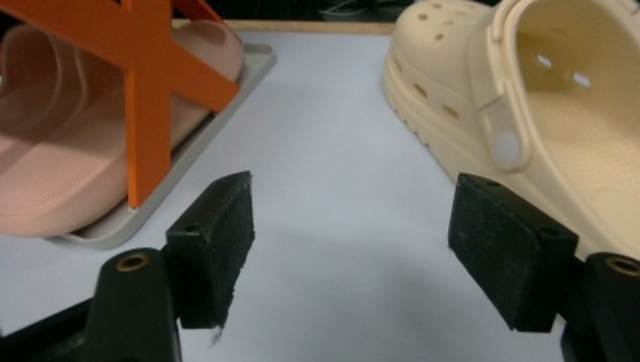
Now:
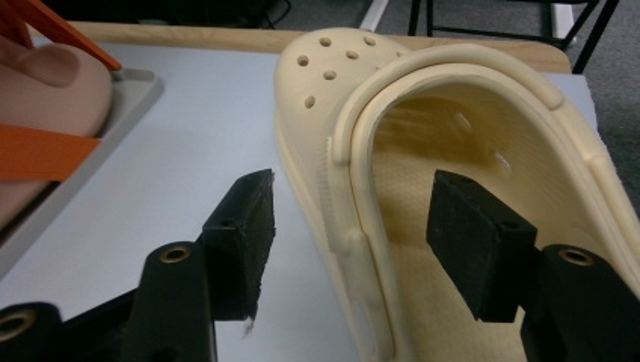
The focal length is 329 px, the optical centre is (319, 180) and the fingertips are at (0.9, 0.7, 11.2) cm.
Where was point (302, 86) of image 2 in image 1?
[427, 31]
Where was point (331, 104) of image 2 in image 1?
[458, 34]
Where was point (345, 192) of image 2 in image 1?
[499, 59]
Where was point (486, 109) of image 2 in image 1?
[577, 28]
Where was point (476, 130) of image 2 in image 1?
[556, 63]
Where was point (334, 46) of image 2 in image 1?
[444, 7]
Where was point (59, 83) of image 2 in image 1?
[216, 43]
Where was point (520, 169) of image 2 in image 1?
[599, 77]
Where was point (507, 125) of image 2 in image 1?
[593, 38]
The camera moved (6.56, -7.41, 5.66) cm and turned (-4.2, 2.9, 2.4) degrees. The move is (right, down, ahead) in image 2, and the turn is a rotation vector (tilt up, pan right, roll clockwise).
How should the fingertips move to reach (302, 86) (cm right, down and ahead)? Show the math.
In image 1: (427, 31)
Lens distortion: small
With the camera's turn undone = (427, 31) rotated by (4.2, -2.9, -2.4) degrees = (406, -1)
Disparity in x = 406 − 302 = 104 px
Pixels from centre = 406 − 319 = 87 px
Depth = (focal length × move right − pixels from centre × move ahead) / disparity = (329 × 6.56 − 87 × 5.66) / 104 = (2158.24 − 492.42) / 104 = 1665.82 / 104 = 16.0 cm
Right of the camera = (x − centre x) × depth / focal length = (302 − 319) × 16.0 / 329 = -0.8 cm
Down from the camera = (y − centre y) × depth / focal length = (86 − 180) × 16.0 / 329 = -4.6 cm
From the fingertips = (right, down, depth) − fingertips = (-0.8, -4.6, 16.0) − (0.9, 0.7, 11.2) = (-1.7, -5.3, 4.8) cm
Would the fingertips close on that exact spot? no
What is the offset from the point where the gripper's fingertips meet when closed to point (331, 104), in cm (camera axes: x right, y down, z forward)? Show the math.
In image 1: (458, 34)
Lens distortion: small
With the camera's turn undone = (458, 34) rotated by (4.2, -2.9, -2.4) degrees = (437, 2)
Disparity in x = 437 − 331 = 106 px
Pixels from centre = 437 − 319 = 118 px
Depth = (focal length × move right − pixels from centre × move ahead) / disparity = (329 × 6.56 − 118 × 5.66) / 106 = (2158.24 − 667.88) / 106 = 1490.36 / 106 = 14.1 cm
Right of the camera = (x − centre x) × depth / focal length = (331 − 319) × 14.1 / 329 = 0.5 cm
Down from the camera = (y − centre y) × depth / focal length = (104 − 180) × 14.1 / 329 = -3.3 cm
From the fingertips = (right, down, depth) − fingertips = (0.5, -3.3, 14.1) − (0.9, 0.7, 11.2) = (-0.4, -4.0, 2.9) cm
Would the fingertips close on that exact spot? no
